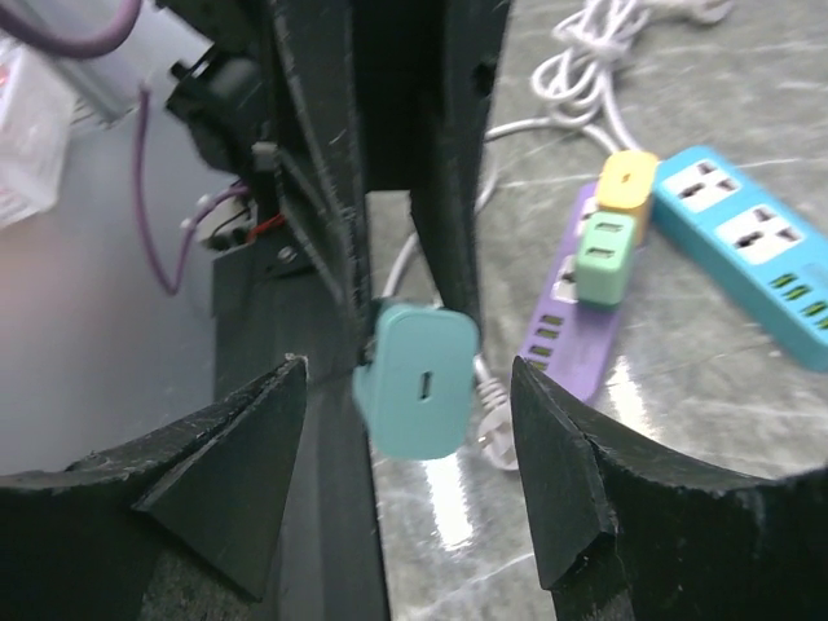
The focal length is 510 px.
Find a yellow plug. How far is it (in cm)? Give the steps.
Location: (628, 175)
Endpoints: (597, 191), (651, 199)
Apparent size = sqrt((651 - 597)^2 + (199 - 191)^2) = 55 px
Physical size: about 3.0 cm
Depth = focal length * physical size / apparent size = 510 * 3.0 / 55 = 27.8 cm
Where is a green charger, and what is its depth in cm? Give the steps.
Location: (604, 255)
Endpoints: (595, 304), (614, 212)
Apparent size = sqrt((614 - 595)^2 + (304 - 212)^2) = 94 px
Physical size: about 5.2 cm
Depth = focal length * physical size / apparent size = 510 * 5.2 / 94 = 28.2 cm
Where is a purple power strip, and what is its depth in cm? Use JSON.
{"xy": [571, 335], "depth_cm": 30.5}
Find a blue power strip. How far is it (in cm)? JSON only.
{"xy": [748, 239], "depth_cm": 30.2}
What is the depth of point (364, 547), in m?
0.307
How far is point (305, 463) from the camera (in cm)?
34.3
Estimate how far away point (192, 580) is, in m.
0.079
